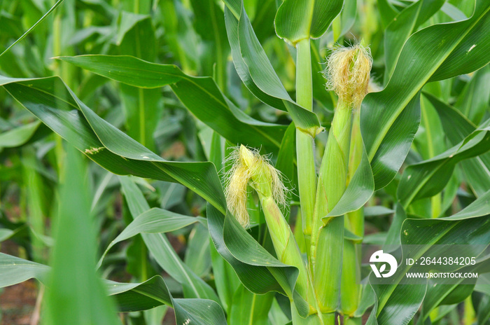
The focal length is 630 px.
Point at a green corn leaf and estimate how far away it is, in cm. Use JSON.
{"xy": [187, 93], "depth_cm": 73.4}
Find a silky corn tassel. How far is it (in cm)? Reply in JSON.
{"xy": [256, 178], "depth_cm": 62.1}
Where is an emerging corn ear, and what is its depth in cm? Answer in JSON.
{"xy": [335, 175], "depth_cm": 62.4}
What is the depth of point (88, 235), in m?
0.353
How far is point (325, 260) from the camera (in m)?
0.624
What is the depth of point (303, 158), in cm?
63.0
